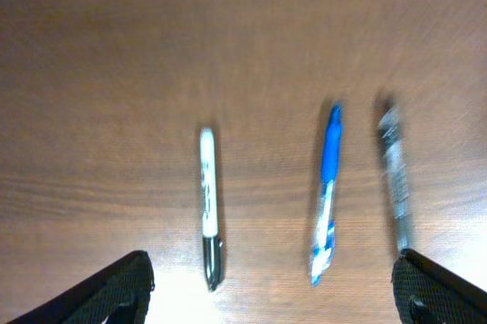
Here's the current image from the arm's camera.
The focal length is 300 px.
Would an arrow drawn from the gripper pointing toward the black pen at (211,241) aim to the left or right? left
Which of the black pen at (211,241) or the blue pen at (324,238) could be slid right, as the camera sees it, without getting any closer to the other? the blue pen
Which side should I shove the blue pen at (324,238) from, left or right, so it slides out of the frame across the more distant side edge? right
